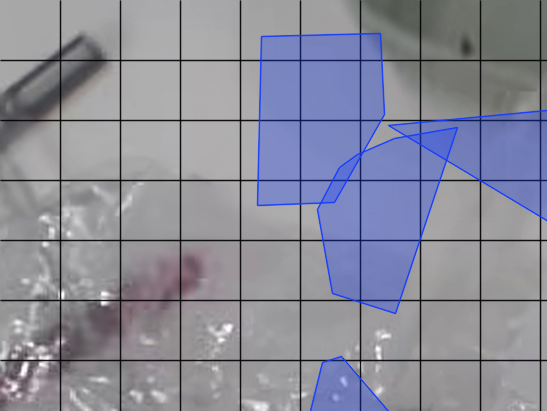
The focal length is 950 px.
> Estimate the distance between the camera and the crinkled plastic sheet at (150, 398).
34.9 cm
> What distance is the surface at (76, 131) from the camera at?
36.3 cm
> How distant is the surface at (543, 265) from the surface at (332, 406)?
9.1 cm
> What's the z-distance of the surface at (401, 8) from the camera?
34.2 cm
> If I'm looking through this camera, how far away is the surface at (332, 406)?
33.8 cm
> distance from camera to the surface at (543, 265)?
33.2 cm
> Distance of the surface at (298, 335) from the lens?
34.3 cm
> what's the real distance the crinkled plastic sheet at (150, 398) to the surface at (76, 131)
10.1 cm
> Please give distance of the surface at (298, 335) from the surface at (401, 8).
12.3 cm
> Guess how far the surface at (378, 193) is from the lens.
34.5 cm
